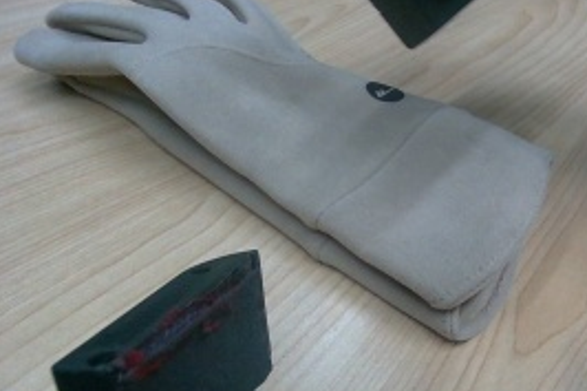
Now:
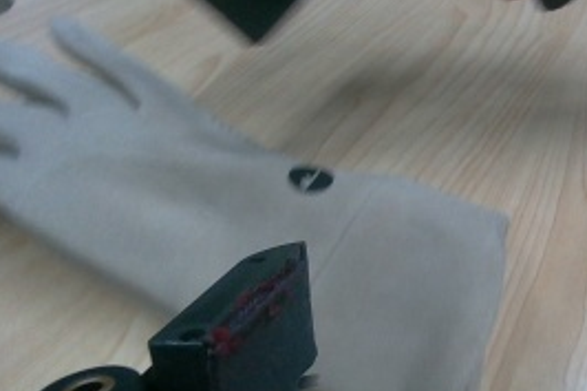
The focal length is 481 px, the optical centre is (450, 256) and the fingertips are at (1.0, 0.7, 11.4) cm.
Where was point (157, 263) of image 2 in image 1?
[243, 139]
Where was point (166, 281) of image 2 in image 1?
[248, 154]
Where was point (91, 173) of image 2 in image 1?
[202, 58]
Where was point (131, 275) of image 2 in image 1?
[220, 144]
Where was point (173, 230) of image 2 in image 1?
[262, 113]
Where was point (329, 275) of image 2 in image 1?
[390, 169]
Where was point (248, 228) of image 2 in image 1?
[325, 124]
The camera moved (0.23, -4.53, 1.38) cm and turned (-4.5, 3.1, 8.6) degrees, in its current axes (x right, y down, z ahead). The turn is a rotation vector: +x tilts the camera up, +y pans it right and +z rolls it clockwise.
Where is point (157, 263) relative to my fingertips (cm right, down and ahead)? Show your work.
Same point in image 1: (243, 139)
Lens distortion: small
Corrected for the turn = (243, 139) rotated by (4.5, -3.1, -8.6) degrees = (188, 131)
Disparity in y = 131 - 263 = -132 px
Pixels from centre = 131 - 256 = -125 px
Depth = (focal length * move down - pixels from centre * move ahead) / disparity = (481 * (-4.53) - (-125) * 1.38) / (-132) = (-2178.93 - (-172.5)) / (-132) = -2006.43 / (-132) = 15.2 cm
Right of the camera = (x - centre x) * depth / focal length = (157 - 450) * 15.2 / 481 = -9.3 cm
Down from the camera = (y - centre y) * depth / focal length = (263 - 256) * 15.2 / 481 = 0.2 cm
From the fingertips = (right, down, depth) - fingertips = (-9.3, 0.2, 15.2) - (1.0, 0.7, 11.4) = (-10.3, -0.5, 3.8) cm
Is that point where the fingertips would close? no
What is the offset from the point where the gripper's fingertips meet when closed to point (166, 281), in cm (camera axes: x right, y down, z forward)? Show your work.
Same point in image 1: (248, 154)
Lens distortion: small
Corrected for the turn = (248, 154) rotated by (4.5, -3.1, -8.6) degrees = (196, 146)
Disparity in y = 146 - 281 = -135 px
Pixels from centre = 146 - 256 = -110 px
Depth = (focal length * move down - pixels from centre * move ahead) / disparity = (481 * (-4.53) - (-110) * 1.38) / (-135) = (-2178.93 - (-151.8)) / (-135) = -2027.13 / (-135) = 15.0 cm
Right of the camera = (x - centre x) * depth / focal length = (166 - 450) * 15.0 / 481 = -8.9 cm
Down from the camera = (y - centre y) * depth / focal length = (281 - 256) * 15.0 / 481 = 0.8 cm
From the fingertips = (right, down, depth) - fingertips = (-8.9, 0.8, 15.0) - (1.0, 0.7, 11.4) = (-9.9, 0.1, 3.6) cm
Is that point where the fingertips would close? no
